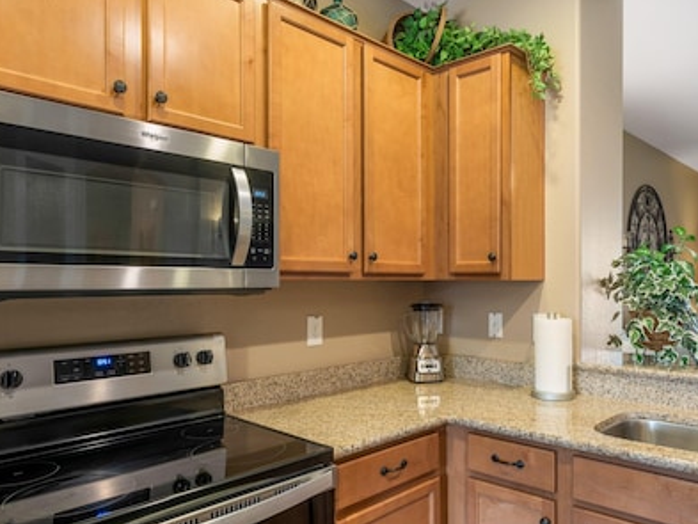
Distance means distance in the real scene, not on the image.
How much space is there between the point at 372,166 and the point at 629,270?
3.63 feet

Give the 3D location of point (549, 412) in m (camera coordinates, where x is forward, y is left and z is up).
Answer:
(1.89, -0.70, -0.53)

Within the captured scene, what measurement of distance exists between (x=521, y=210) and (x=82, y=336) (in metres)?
1.58

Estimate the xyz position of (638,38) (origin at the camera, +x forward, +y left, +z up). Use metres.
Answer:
(3.08, -1.63, 1.26)

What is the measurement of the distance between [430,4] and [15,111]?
201cm

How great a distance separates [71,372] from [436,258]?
53.2 inches

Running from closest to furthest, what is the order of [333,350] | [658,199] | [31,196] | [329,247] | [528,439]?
[31,196], [528,439], [329,247], [333,350], [658,199]

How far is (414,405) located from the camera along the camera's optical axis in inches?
81.1

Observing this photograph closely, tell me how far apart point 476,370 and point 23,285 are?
180cm

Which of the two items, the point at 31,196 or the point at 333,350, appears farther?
the point at 333,350

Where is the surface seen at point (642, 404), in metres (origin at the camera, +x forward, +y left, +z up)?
(1.97, -1.09, -0.53)

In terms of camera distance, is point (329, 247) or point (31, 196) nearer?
point (31, 196)

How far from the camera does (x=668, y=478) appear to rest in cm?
139

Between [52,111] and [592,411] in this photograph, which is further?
[592,411]

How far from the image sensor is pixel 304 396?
2.21 m

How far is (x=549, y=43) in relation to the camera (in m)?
2.33

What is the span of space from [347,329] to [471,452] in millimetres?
800

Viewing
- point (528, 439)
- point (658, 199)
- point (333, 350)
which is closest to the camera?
point (528, 439)

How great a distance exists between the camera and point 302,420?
1899 mm

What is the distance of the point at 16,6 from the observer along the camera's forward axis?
141cm

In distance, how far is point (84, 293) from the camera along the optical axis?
4.67 feet

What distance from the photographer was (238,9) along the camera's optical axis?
1.79 meters

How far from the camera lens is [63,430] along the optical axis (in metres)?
1.61
